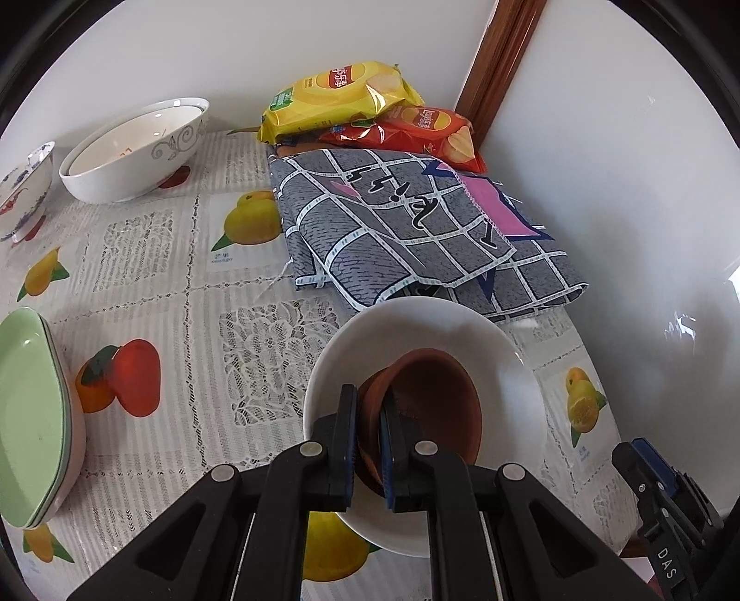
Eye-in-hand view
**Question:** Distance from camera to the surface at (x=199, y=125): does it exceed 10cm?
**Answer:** Yes

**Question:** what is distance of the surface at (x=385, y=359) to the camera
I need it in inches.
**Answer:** About 5.5in from the camera.

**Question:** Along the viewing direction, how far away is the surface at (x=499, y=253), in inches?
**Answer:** I'd say 8.8in.

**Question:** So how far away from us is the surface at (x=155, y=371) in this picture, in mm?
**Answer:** The depth is 143mm.

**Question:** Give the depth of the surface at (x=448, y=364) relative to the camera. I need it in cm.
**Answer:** I'd estimate 12.8cm.

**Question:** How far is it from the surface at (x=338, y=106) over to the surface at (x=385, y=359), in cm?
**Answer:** The distance is about 27.1cm.

